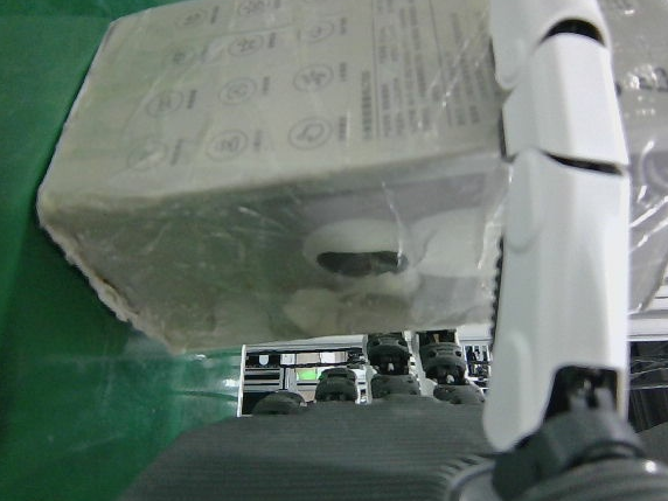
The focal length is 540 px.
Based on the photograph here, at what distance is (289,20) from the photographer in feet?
0.500

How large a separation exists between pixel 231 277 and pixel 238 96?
43mm

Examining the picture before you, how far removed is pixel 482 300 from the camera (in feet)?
0.447

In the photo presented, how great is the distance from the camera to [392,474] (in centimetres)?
7.9

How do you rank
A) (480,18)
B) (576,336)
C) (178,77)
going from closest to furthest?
(576,336) → (480,18) → (178,77)

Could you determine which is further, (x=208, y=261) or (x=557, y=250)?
(x=208, y=261)

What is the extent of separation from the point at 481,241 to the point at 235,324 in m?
0.073

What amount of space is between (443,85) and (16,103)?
0.108m

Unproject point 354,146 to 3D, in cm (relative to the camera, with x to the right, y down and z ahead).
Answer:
(0.4, -2.0, 10.6)

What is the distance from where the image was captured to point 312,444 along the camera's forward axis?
88mm

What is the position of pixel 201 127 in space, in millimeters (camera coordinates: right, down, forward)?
(-30, -27, 121)

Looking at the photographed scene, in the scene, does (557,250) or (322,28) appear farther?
(322,28)

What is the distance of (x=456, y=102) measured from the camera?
4.17 inches

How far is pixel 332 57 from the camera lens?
0.423 ft

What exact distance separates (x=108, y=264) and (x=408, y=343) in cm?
10.4

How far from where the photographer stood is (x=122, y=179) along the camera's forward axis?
0.116m

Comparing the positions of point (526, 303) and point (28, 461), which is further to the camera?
point (28, 461)

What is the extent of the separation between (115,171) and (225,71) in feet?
0.130

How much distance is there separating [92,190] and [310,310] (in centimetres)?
6.0

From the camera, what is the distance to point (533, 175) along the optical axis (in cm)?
7.7

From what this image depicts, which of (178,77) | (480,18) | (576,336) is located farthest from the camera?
(178,77)

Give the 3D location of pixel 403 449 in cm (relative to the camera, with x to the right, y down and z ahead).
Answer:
(1.1, 3.1, 8.5)

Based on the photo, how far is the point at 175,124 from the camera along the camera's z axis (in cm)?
12.5
